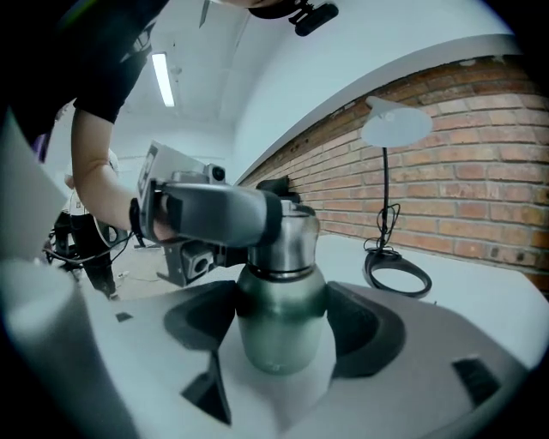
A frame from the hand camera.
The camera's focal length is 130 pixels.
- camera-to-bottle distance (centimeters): 6.3
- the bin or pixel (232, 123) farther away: not visible
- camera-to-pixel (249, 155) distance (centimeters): 169.3
